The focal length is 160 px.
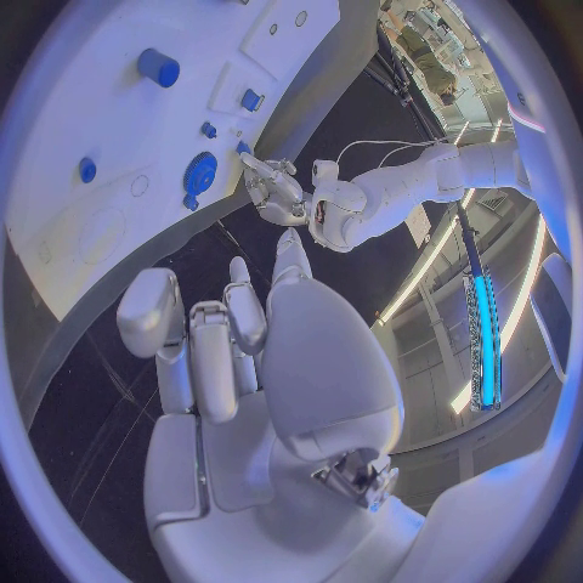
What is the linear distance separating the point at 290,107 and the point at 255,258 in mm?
790

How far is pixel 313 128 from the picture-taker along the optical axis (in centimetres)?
50.8

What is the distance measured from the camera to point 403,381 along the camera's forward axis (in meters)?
2.279

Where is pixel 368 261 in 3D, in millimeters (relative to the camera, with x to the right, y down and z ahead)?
(548, -154, 996)

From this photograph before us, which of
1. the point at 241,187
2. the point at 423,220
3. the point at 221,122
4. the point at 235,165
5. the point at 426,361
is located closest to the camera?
the point at 221,122

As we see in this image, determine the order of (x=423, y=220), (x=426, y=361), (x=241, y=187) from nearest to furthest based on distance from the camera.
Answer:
1. (x=241, y=187)
2. (x=423, y=220)
3. (x=426, y=361)

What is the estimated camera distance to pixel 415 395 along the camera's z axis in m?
2.049

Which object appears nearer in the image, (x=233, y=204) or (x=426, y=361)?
(x=233, y=204)

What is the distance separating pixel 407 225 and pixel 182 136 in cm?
124.4

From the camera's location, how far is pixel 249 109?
174mm

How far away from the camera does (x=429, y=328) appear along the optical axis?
209.1 cm

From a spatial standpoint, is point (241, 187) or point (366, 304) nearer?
point (241, 187)

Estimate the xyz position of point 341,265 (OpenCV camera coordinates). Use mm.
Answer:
(360, -130, 1008)

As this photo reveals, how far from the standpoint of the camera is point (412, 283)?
1938 mm

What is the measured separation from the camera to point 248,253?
1.020m

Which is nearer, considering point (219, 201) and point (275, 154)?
point (219, 201)

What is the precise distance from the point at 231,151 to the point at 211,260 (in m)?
0.718

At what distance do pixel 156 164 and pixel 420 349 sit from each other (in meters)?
3.306

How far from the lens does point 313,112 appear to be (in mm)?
390

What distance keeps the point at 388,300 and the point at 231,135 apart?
122.7 cm

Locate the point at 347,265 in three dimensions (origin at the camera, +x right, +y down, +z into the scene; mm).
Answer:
(402, -131, 1009)

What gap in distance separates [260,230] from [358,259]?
25.43 inches

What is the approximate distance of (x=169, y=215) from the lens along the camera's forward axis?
0.209 metres
